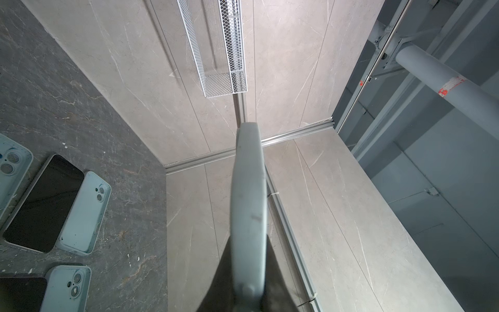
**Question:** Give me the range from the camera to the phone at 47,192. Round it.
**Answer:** The phone at 47,192 sits 11 in from the camera.

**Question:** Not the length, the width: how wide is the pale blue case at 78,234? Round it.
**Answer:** The pale blue case at 78,234 has a width of 3 in.

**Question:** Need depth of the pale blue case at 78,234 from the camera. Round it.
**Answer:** The distance from the camera to the pale blue case at 78,234 is 13 in.

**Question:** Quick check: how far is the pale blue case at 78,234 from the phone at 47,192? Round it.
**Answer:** Going straight from the pale blue case at 78,234 to the phone at 47,192 covers 4 in.

